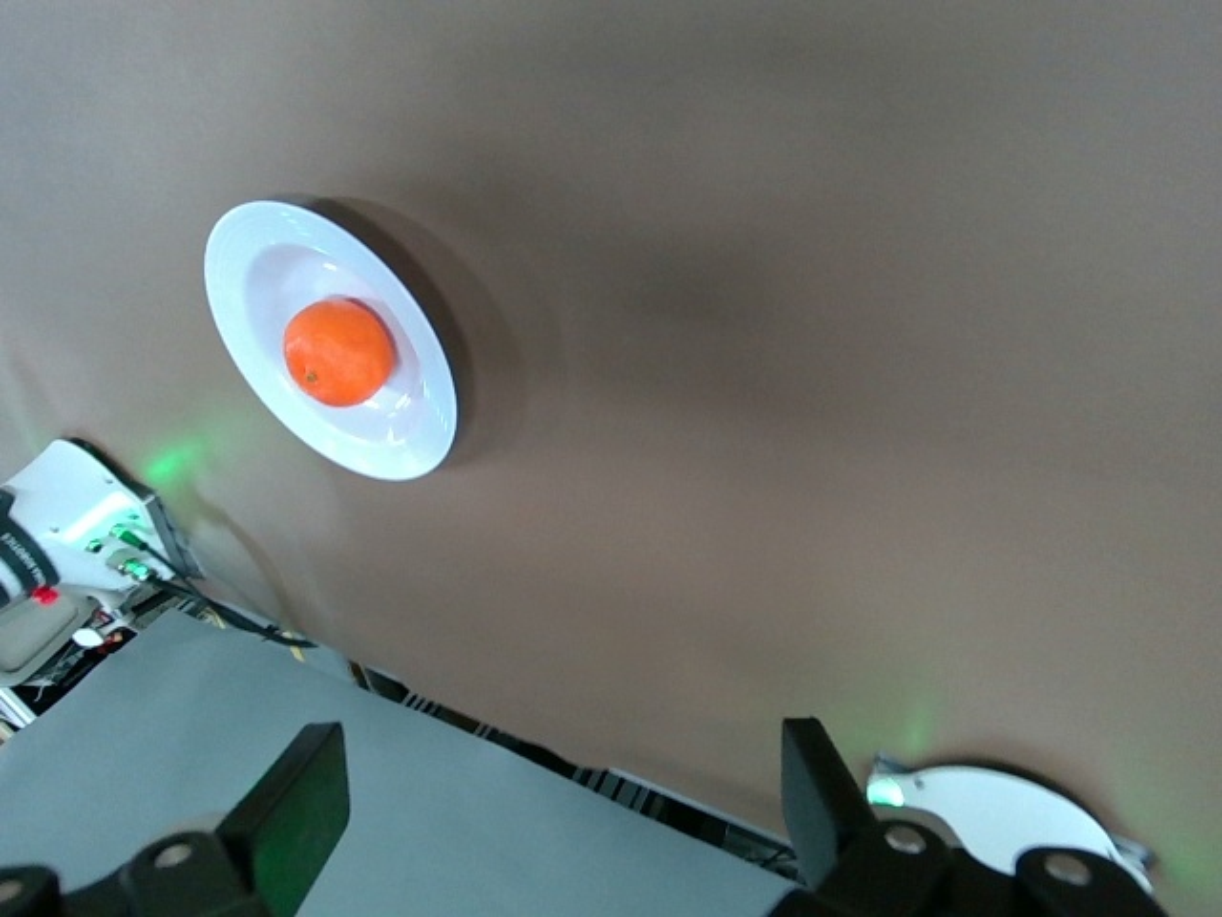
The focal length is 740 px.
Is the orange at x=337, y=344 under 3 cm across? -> no
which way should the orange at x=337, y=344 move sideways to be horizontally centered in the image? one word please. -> right
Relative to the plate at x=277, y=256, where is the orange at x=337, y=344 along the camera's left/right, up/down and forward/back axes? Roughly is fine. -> right: 5 cm, down: 6 cm, back: 1 cm
